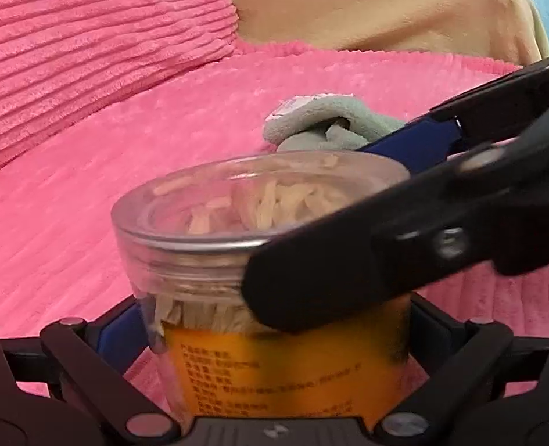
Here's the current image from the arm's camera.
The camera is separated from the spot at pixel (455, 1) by 553 millimetres.
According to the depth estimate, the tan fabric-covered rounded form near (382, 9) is 614 millimetres from the camera.
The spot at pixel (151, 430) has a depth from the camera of 63 millimetres.
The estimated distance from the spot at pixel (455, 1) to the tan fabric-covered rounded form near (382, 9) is 118 millimetres.
